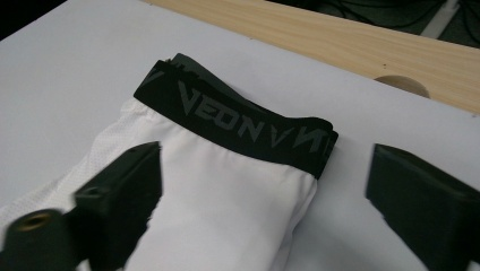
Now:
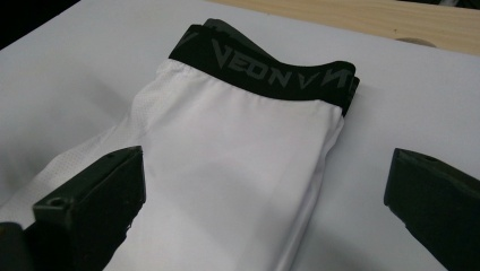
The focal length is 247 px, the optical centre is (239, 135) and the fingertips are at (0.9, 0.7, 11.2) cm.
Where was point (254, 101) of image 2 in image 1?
[221, 155]
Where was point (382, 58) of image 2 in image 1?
[365, 105]
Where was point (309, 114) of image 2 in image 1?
[278, 181]
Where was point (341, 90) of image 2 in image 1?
[313, 156]
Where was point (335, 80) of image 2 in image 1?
[308, 142]
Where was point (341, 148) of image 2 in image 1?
[311, 219]
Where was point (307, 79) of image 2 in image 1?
[279, 135]
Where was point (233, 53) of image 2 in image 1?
[201, 98]
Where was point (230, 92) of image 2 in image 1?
[196, 142]
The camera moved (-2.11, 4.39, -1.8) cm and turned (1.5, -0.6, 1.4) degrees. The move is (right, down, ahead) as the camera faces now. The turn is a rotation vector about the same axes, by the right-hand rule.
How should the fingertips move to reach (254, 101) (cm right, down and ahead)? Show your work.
Same point in image 1: (221, 155)
Lens distortion: small
Without the rotation = (221, 155) rotated by (-1.5, 0.6, -1.4) degrees = (224, 162)
Shift in y = 162 - 101 = 61 px
Pixels from centre = 162 - 135 = 27 px
Depth = (focal length * move down - pixels from centre * move ahead) / shift = (247 * 4.39 - 27 * (-1.8)) / 61 = (1084.33 - (-48.6)) / 61 = 1132.93 / 61 = 18.6 cm
Right of the camera = (x - centre x) * depth / focal length = (254 - 239) * 18.6 / 247 = 1.1 cm
Down from the camera = (y - centre y) * depth / focal length = (101 - 135) * 18.6 / 247 = -2.6 cm
Offset = (right, down, depth) - fingertips = (1.1, -2.6, 18.6) - (0.9, 0.7, 11.2) = (0.2, -3.3, 7.4) cm
Would the fingertips close on that exact spot? no
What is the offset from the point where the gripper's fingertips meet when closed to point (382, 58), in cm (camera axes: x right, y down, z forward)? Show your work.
Same point in image 1: (365, 105)
Lens distortion: small
Without the rotation = (365, 105) rotated by (-1.5, 0.6, -1.4) degrees = (367, 108)
Shift in y = 108 - 58 = 50 px
Pixels from centre = 108 - 135 = -27 px
Depth = (focal length * move down - pixels from centre * move ahead) / shift = (247 * 4.39 - (-27) * (-1.8)) / 50 = (1084.33 - 48.6) / 50 = 1035.73 / 50 = 20.7 cm
Right of the camera = (x - centre x) * depth / focal length = (382 - 239) * 20.7 / 247 = 12.0 cm
Down from the camera = (y - centre y) * depth / focal length = (58 - 135) * 20.7 / 247 = -6.5 cm
Offset = (right, down, depth) - fingertips = (12.0, -6.5, 20.7) - (0.9, 0.7, 11.2) = (11.1, -7.2, 9.5) cm
Would the fingertips close on that exact spot? no
